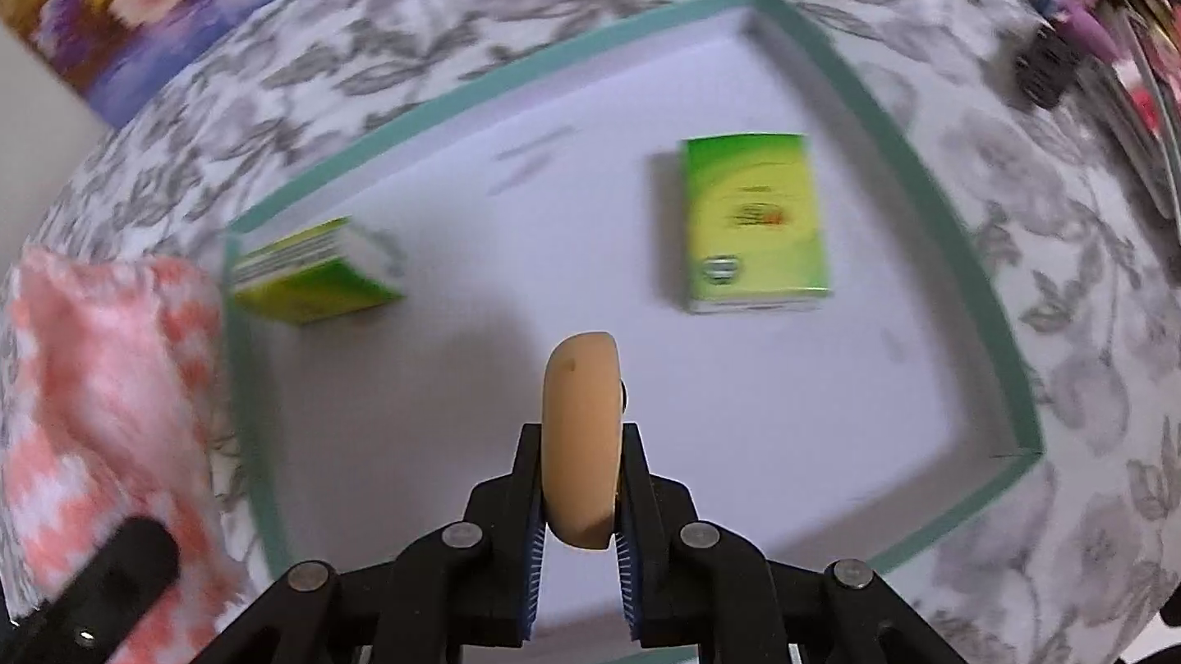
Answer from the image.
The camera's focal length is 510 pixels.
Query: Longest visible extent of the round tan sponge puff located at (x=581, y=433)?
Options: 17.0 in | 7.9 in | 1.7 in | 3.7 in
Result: 1.7 in
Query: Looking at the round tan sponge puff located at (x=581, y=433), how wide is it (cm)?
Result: 1.6 cm
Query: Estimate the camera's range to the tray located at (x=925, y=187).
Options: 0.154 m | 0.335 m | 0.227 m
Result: 0.154 m
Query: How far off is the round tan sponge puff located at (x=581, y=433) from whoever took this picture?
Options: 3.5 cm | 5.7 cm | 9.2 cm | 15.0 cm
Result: 9.2 cm
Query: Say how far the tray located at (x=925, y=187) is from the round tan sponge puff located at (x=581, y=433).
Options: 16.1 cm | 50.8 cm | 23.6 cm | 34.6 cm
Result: 16.1 cm
